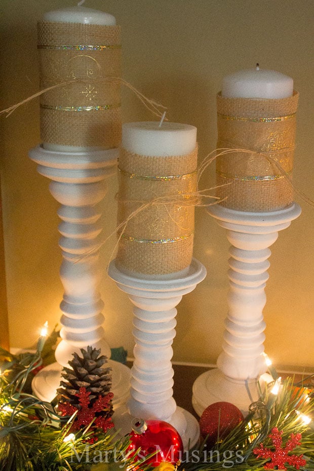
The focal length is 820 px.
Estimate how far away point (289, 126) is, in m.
0.856
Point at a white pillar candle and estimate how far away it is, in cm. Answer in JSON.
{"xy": [82, 20], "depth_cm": 83.5}
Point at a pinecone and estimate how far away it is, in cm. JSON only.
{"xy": [85, 378], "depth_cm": 86.5}
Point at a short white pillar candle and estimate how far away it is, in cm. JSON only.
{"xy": [158, 138], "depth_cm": 78.6}
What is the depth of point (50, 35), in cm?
84.2
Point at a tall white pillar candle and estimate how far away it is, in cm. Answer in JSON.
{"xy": [75, 71], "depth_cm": 84.7}
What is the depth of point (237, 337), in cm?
93.5
